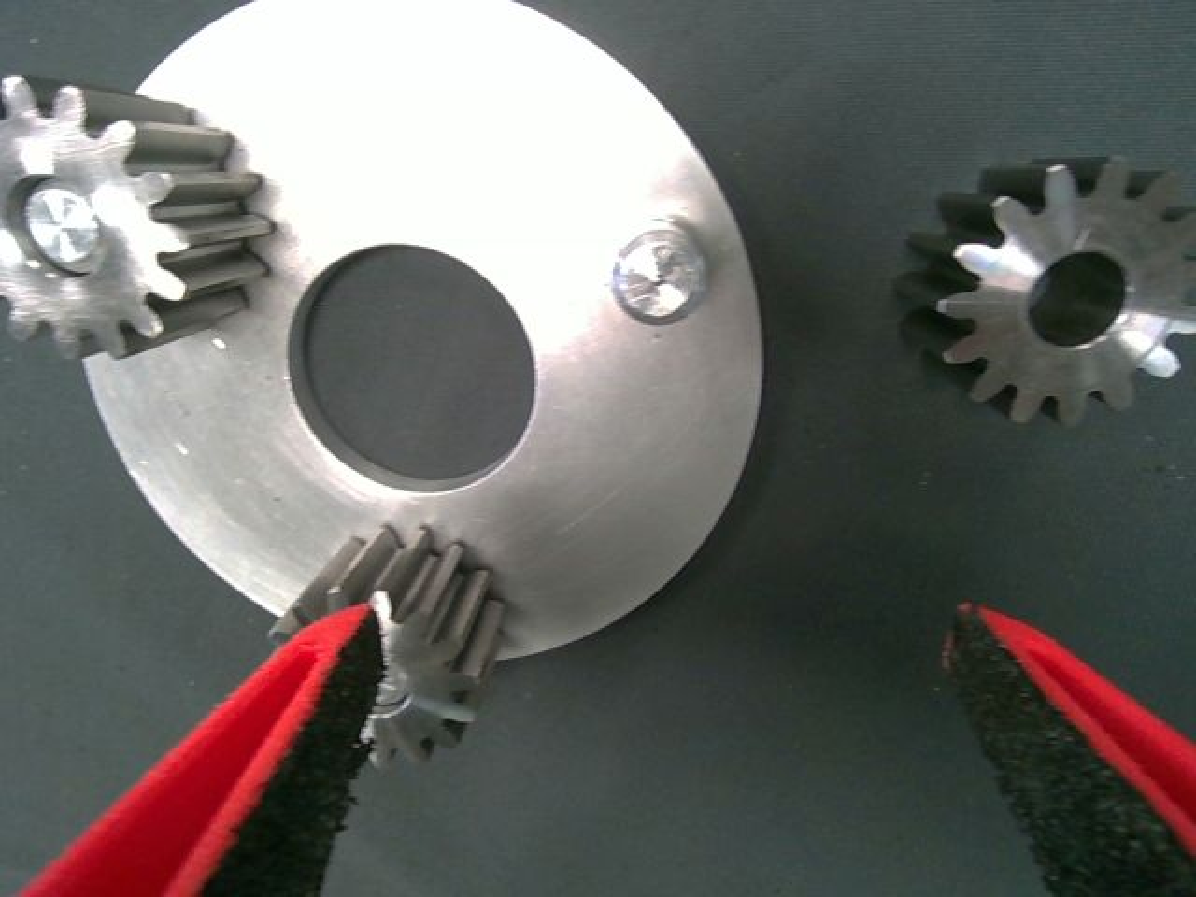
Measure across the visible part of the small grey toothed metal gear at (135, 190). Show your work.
True size ≈ 3.9 cm
Opposite edges: (135, 96), (135, 350)
Apparent size = 350 - 96 = 254 px
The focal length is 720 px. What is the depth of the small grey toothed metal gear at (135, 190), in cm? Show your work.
Distance from the camera = focal length · true size / apparent size = 720 · 3.9 / 254 = 11.1 cm
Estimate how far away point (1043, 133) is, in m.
0.12
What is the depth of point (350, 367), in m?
0.15
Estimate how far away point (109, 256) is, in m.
0.11
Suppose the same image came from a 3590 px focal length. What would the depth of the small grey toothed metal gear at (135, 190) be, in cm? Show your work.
Distance from the camera = focal length · true size / apparent size = 3590 · 3.9 / 254 = 55.1 cm
